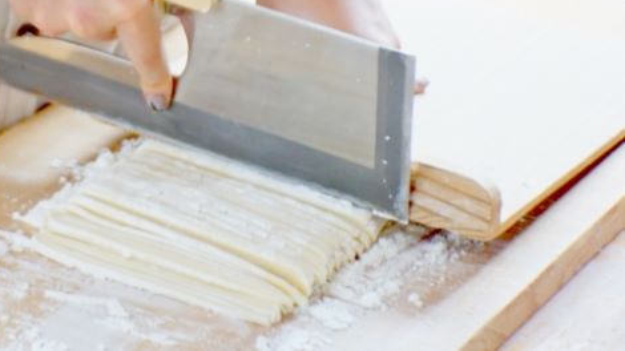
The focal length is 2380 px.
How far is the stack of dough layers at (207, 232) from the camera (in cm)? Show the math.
Edge pixels: (34, 238), (382, 225)
Real span ≈ 21.0 cm
Apparent span = √((382 - 34)² + (238 - 225)²) = 348 px
Distance = focal length · real span / apparent span = 2380 · 21.0 / 348 = 143.6 cm
